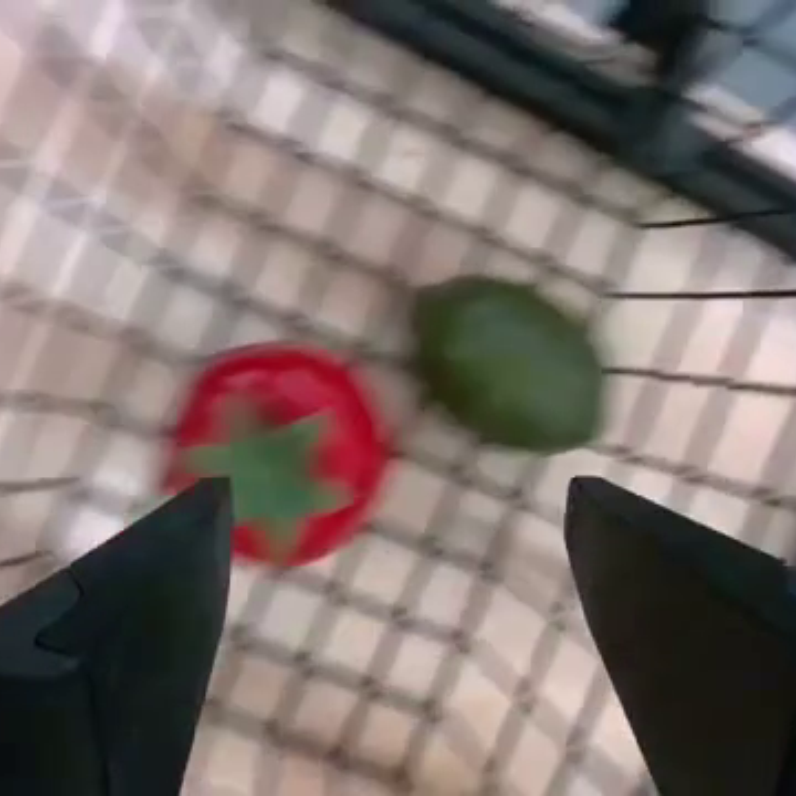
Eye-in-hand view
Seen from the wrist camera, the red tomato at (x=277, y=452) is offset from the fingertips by 3 centimeters to the left.
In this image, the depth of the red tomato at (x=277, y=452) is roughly 19 centimeters.
